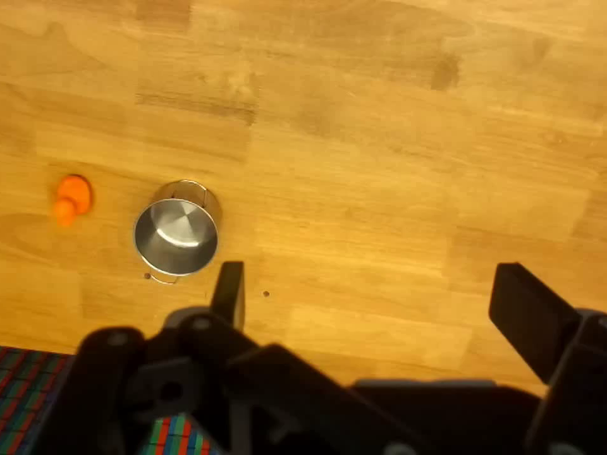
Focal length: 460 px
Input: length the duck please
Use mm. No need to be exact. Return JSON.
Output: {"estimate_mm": 60}
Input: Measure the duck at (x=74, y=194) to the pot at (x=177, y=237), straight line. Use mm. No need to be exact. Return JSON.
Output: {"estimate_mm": 128}
